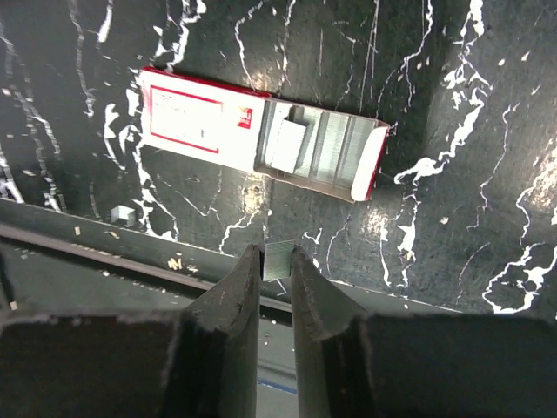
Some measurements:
**Which object has the greater depth, the spot at pixel column 476, row 49 or the spot at pixel column 258, row 381?**
The spot at pixel column 258, row 381.

**Which object has the greater depth, the spot at pixel column 432, row 85 or the spot at pixel column 16, row 198?**
The spot at pixel column 16, row 198.

**Which object has the greater depth, the spot at pixel column 296, row 158 or the spot at pixel column 404, row 347?**
The spot at pixel column 296, row 158.

**Compute the depth of the spot at pixel column 473, row 164 in camera coordinates. Write numbers in words.**
Six inches.

